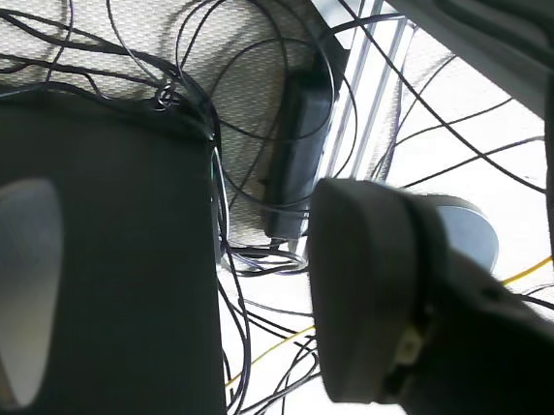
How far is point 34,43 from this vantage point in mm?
475

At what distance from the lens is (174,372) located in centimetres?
29.0

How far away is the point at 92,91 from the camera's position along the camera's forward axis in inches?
19.81

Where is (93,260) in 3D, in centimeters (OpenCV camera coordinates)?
(-12.4, 3.6, 34.0)

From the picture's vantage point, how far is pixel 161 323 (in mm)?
316

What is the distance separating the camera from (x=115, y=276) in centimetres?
33.5

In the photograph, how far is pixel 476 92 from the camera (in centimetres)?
55.4

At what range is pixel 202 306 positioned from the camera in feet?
1.101

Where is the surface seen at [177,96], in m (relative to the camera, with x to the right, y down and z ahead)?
(-0.098, -0.108, 0.514)

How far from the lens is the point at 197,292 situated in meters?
0.343

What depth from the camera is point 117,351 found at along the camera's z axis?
290 millimetres

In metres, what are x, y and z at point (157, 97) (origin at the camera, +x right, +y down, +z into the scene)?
(-0.118, -0.107, 0.511)
